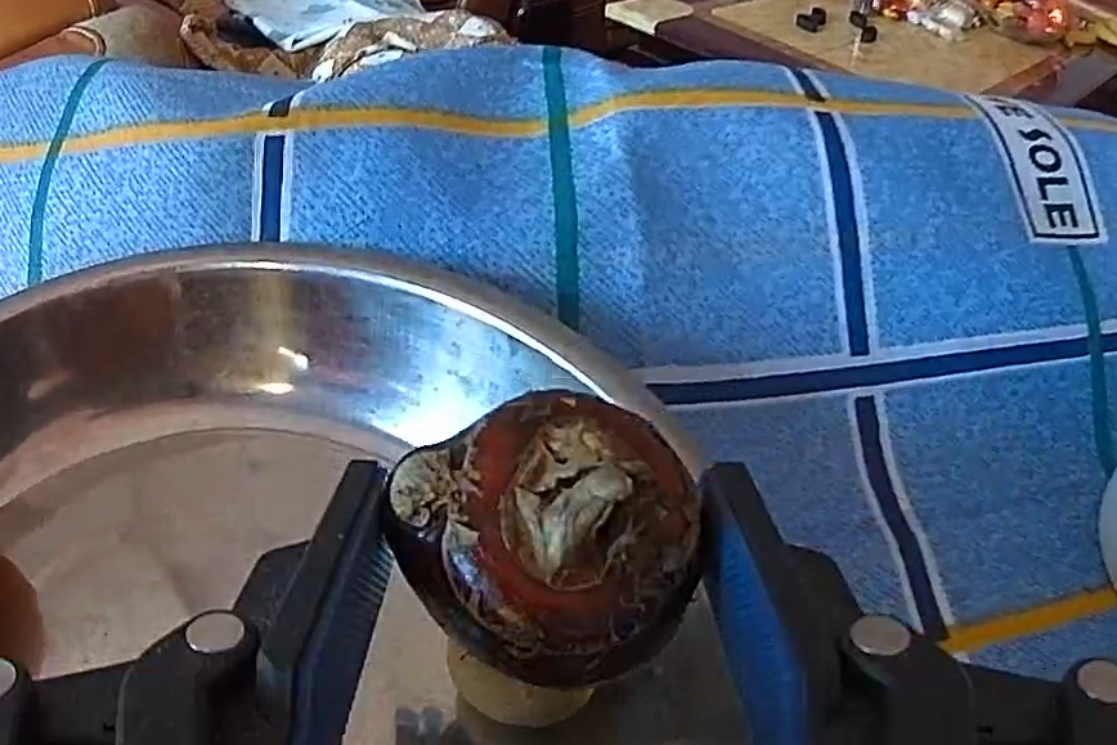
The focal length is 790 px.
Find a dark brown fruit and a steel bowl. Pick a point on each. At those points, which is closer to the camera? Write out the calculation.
Dark brown fruit: pixel (548, 532), depth ~ 9.6 cm
Steel bowl: pixel (148, 422), depth ~ 18.8 cm
Compare the depths: 9.6 < 18.8
Closer: dark brown fruit
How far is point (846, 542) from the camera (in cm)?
17.0
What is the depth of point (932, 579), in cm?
16.0
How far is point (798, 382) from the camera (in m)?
0.197
